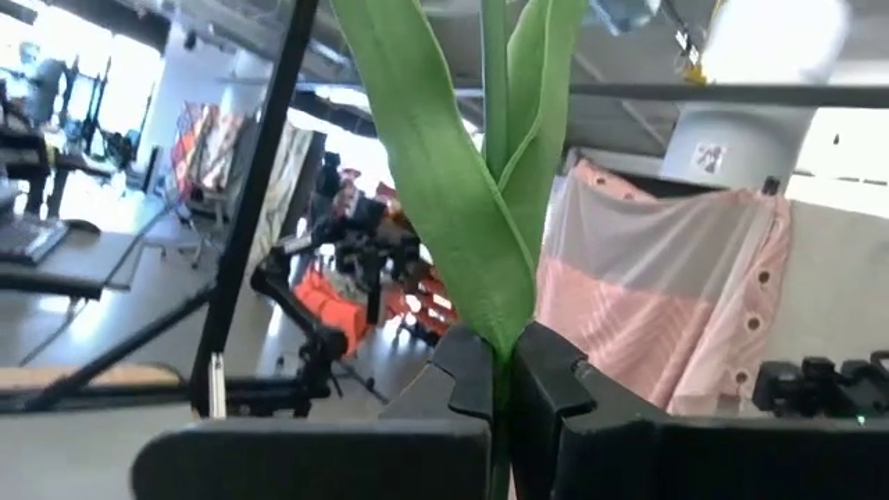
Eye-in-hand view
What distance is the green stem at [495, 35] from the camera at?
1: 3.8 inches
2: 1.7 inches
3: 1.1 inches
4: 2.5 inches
1
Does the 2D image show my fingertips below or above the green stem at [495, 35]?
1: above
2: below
2
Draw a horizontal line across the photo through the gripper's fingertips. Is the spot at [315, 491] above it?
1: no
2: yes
1
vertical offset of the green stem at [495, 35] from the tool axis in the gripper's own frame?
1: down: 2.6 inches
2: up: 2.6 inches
2
